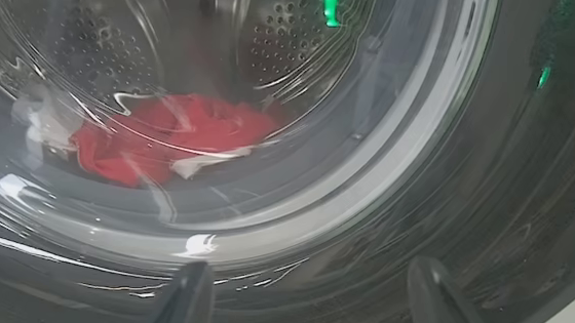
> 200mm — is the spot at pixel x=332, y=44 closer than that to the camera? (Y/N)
N
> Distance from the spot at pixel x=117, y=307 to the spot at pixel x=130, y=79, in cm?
15.7cm
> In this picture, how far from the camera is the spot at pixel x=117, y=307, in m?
0.304m
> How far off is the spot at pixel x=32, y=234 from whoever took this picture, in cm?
30.2cm
